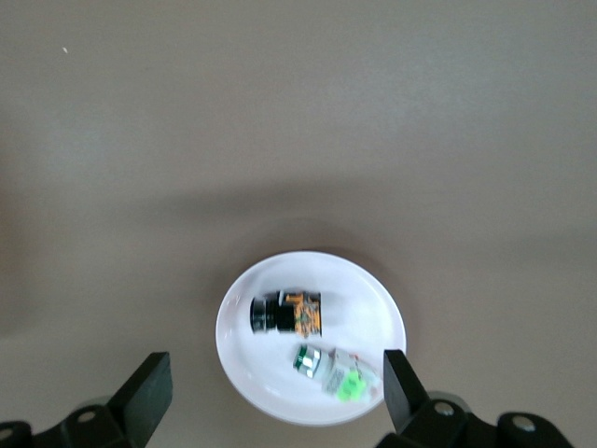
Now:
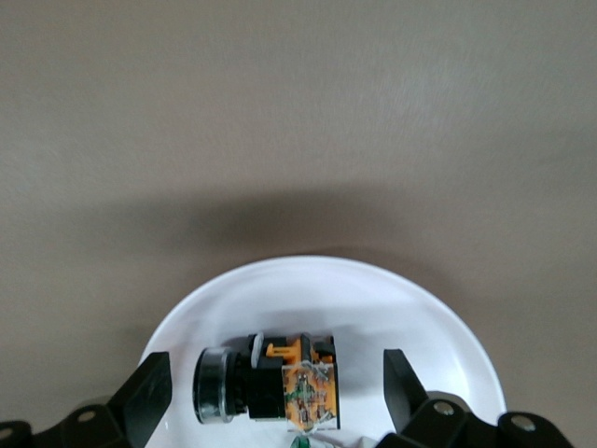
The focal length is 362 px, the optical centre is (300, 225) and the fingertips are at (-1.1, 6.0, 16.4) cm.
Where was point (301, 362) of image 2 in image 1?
[303, 303]
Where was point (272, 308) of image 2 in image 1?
[289, 277]
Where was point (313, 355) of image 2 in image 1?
[309, 300]
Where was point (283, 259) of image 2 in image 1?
[294, 252]
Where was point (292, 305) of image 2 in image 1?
[299, 276]
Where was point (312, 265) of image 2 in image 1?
[311, 256]
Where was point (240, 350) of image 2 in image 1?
[272, 298]
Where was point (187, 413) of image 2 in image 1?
[244, 333]
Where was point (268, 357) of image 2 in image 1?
[287, 301]
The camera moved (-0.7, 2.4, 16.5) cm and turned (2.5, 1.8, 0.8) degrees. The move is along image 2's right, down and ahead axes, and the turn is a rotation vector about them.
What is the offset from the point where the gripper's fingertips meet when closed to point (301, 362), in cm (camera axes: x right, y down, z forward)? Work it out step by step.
In image 1: (303, 303)
Lens distortion: small
With the camera's turn undone = (303, 303) rotated by (-2.5, -1.8, -0.8) degrees = (293, 320)
Shift in y = 320 − 362 = -42 px
Pixels from centre = 320 − 225 = 95 px
Depth = (focal length × move down − pixels from centre × move ahead) / shift = (362 × 2.4 − 95 × 16.5) / (-42) = (868.8 − 1567.5) / (-42) = -698.7 / (-42) = 16.6 cm
Right of the camera = (x − centre x) × depth / focal length = (301 − 300) × 16.6 / 362 = 0.0 cm
Down from the camera = (y − centre y) × depth / focal length = (362 − 225) × 16.6 / 362 = 6.3 cm
From the fingertips = (right, down, depth) − fingertips = (0.0, 6.3, 16.6) − (-1.1, 6.0, 16.4) = (1.1, 0.3, 0.2) cm
Would closing now pinch that exact spot? yes
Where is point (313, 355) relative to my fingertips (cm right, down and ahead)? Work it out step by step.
In image 1: (309, 300)
Lens distortion: small
With the camera's turn undone = (309, 300) rotated by (-2.5, -1.8, -0.8) degrees = (299, 317)
Shift in y = 317 − 355 = -38 px
Pixels from centre = 317 − 225 = 92 px
Depth = (focal length × move down − pixels from centre × move ahead) / shift = (362 × 2.4 − 92 × 16.5) / (-38) = (868.8 − 1518) / (-38) = -649.2 / (-38) = 17.1 cm
Right of the camera = (x − centre x) × depth / focal length = (313 − 300) × 17.1 / 362 = 0.6 cm
Down from the camera = (y − centre y) × depth / focal length = (355 − 225) × 17.1 / 362 = 6.1 cm
From the fingertips = (right, down, depth) − fingertips = (0.6, 6.1, 17.1) − (-1.1, 6.0, 16.4) = (1.7, 0.1, 0.7) cm
Would closing now pinch that exact spot? maybe
